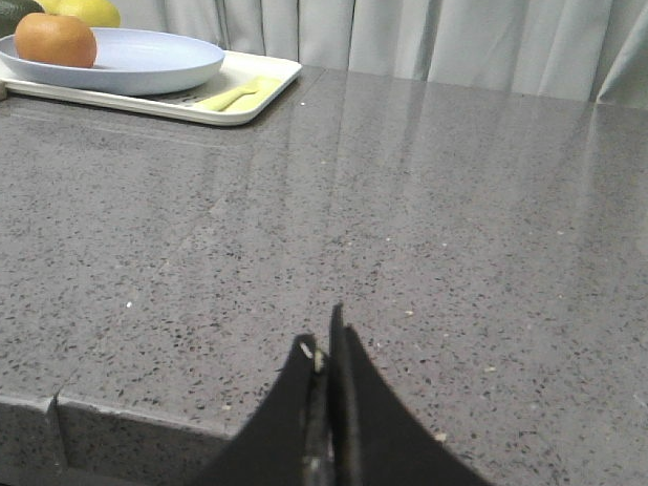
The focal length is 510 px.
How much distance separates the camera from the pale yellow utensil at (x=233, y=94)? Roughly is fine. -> Approximately 53 centimeters
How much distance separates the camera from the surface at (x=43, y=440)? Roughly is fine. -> Approximately 19 centimeters
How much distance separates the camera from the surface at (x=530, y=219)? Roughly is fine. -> Approximately 36 centimeters
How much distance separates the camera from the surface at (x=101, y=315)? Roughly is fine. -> Approximately 23 centimeters
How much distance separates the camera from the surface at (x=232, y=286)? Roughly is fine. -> Approximately 26 centimeters
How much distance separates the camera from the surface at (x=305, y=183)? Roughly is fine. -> Approximately 38 centimeters
